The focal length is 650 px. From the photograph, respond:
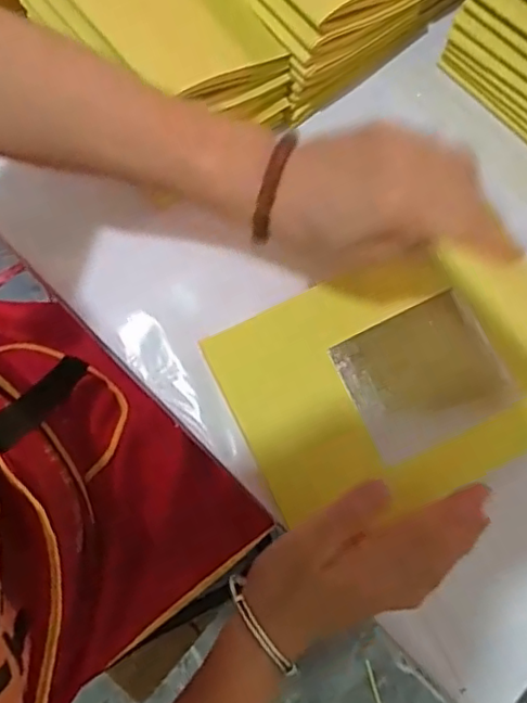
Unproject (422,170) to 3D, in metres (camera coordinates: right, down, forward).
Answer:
(0.075, -0.087, 0.301)

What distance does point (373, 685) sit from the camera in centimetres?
125.3

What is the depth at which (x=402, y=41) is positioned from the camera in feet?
1.648

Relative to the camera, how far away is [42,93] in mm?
301

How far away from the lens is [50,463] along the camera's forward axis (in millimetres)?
480

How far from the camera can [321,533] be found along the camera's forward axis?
357mm

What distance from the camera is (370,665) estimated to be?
1.275m

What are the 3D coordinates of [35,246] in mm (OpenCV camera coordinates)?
(-170, -80, 481)

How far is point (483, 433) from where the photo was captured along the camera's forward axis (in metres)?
0.431

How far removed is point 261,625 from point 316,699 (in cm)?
103.5

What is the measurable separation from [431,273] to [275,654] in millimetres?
254

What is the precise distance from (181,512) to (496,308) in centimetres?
34.2

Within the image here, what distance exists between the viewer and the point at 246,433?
43.5 cm

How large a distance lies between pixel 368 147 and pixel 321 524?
0.198 meters

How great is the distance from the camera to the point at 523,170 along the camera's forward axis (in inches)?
19.61

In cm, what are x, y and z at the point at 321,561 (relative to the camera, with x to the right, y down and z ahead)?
(3.1, 10.8, 35.4)
